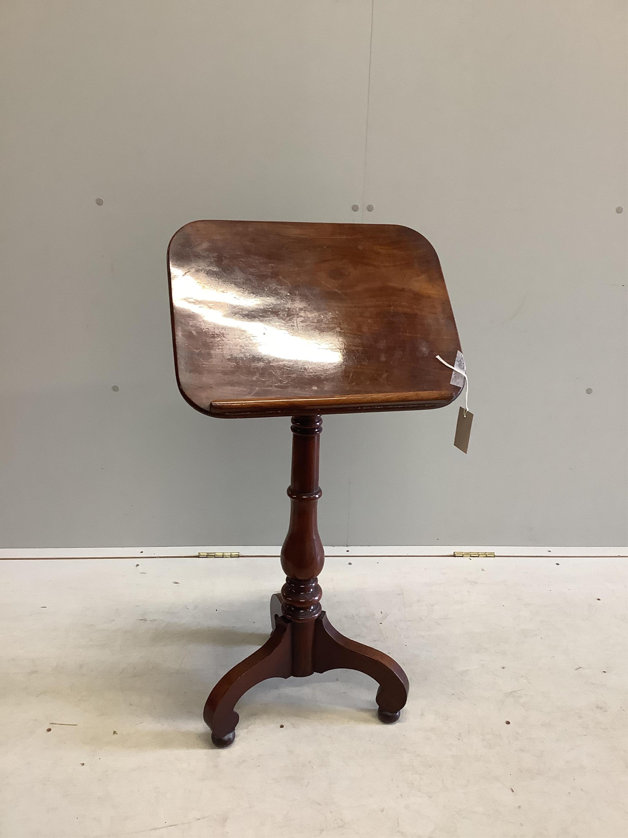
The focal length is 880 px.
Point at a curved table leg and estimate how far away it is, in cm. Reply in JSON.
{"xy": [246, 679], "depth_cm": 161.7}
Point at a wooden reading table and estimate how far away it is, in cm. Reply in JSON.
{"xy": [306, 368], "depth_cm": 150.4}
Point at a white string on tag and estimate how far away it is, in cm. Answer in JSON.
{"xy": [459, 373], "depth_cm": 154.7}
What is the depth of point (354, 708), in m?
1.695
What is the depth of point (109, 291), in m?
2.082
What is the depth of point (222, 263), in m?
1.582
